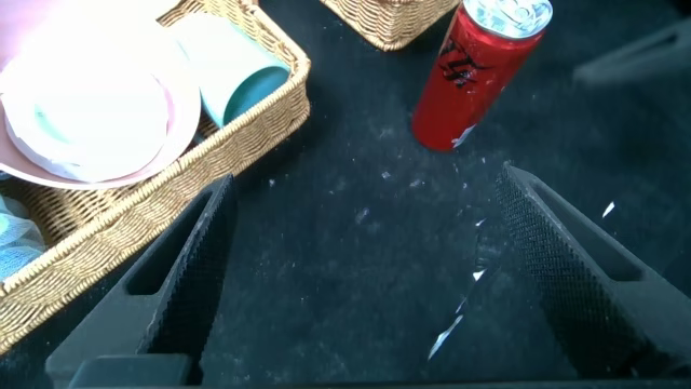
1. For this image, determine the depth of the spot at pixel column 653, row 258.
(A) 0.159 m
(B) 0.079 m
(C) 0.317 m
C
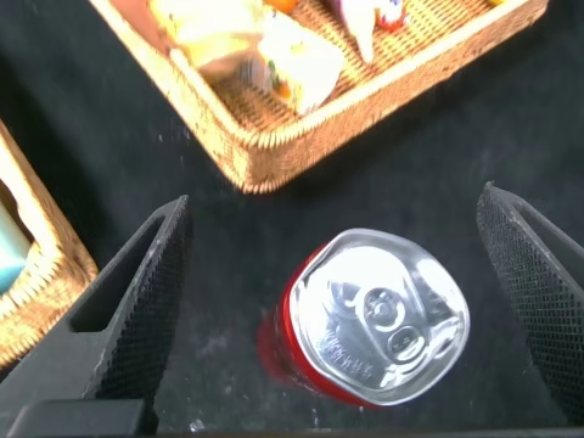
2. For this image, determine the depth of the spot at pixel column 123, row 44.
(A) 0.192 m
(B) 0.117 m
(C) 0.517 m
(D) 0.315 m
D
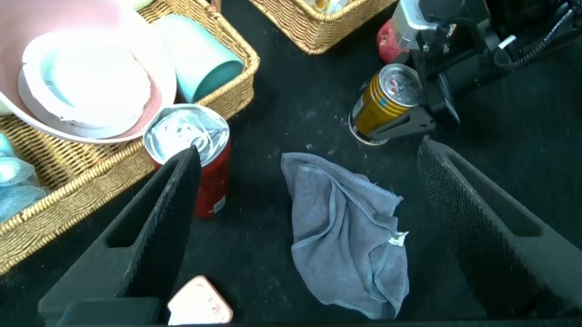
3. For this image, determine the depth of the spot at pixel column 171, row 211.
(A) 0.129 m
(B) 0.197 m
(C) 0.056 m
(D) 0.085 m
D
